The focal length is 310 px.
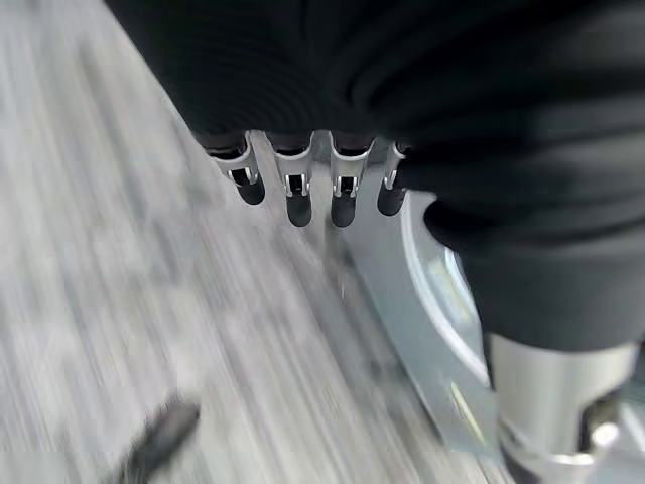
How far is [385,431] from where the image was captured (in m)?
0.636

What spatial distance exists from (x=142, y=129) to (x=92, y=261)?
11.61 inches

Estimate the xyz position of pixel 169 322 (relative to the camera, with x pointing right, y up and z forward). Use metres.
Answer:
(-0.295, -0.115, 0.583)

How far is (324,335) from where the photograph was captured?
0.656m

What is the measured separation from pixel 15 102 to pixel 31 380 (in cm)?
53.3

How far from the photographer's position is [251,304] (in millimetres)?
632

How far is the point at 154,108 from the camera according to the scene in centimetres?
68.5

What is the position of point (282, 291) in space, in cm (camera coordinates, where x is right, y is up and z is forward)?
(-9.8, -6.7, 65.7)

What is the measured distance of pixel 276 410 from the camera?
59.2 cm

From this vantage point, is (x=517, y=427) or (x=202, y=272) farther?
(x=202, y=272)

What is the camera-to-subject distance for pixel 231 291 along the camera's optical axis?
627 millimetres

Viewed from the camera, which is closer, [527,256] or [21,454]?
[527,256]

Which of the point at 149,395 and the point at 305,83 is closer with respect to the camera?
the point at 305,83

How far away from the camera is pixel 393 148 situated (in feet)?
0.311

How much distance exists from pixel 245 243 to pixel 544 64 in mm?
651

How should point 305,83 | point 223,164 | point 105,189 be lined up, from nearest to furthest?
point 305,83 < point 223,164 < point 105,189

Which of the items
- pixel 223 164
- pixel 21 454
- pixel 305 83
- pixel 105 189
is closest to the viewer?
pixel 305 83

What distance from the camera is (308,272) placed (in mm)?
685

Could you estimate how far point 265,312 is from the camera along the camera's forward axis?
25.02 inches

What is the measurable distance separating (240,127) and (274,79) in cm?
2.4

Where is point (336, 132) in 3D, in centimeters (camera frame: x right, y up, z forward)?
(0.2, 4.6, 11.3)

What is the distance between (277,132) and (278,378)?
592mm

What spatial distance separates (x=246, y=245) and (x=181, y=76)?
60.9 centimetres
